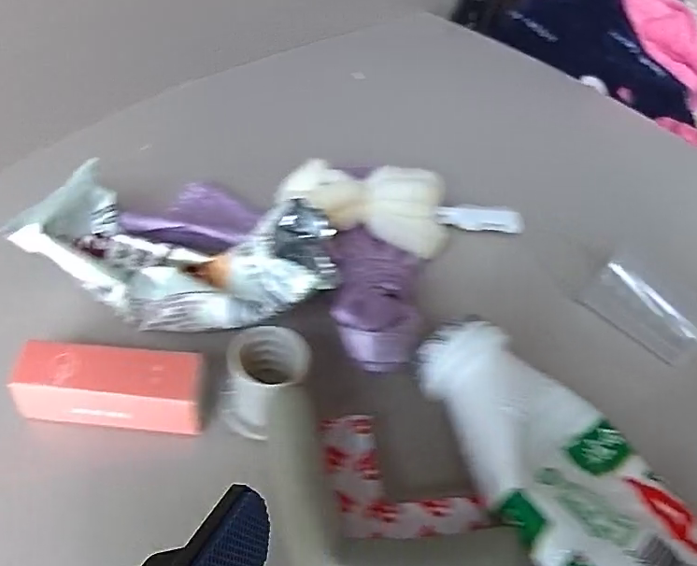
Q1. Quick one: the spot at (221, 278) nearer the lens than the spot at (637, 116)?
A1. Yes

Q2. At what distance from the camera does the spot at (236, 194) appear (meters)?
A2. 0.276 m

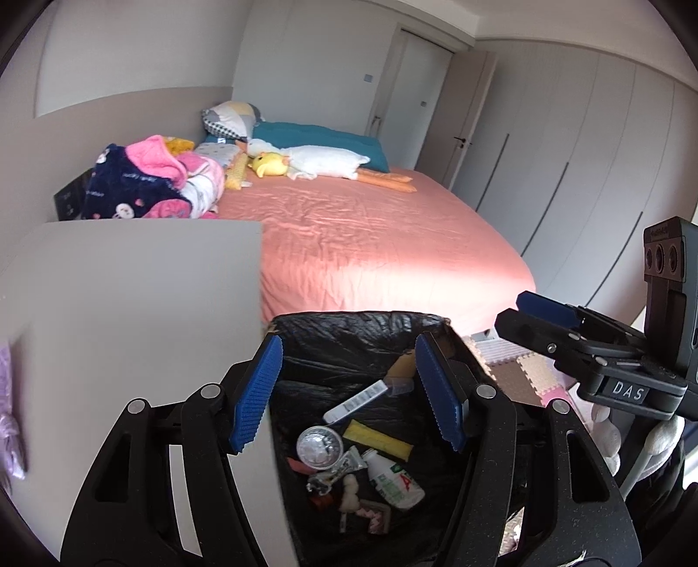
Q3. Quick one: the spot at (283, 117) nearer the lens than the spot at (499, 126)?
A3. No

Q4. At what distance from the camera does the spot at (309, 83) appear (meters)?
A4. 2.244 m

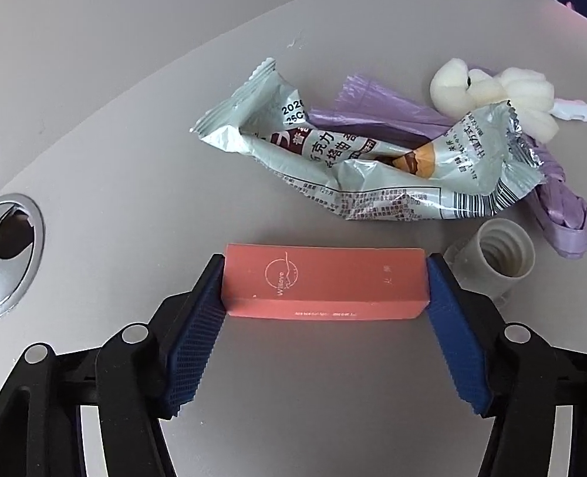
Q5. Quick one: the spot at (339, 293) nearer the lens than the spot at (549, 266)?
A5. Yes

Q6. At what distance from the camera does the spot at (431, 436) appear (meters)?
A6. 0.102 m

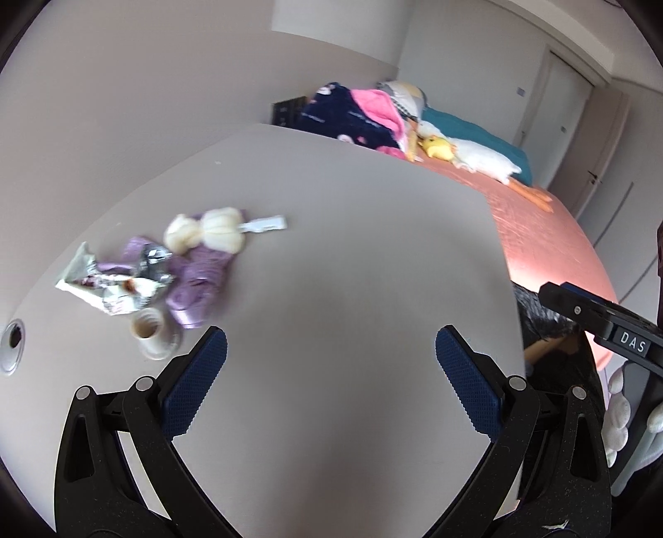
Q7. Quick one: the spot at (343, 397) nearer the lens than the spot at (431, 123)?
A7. Yes

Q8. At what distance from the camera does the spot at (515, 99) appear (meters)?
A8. 1.857 m

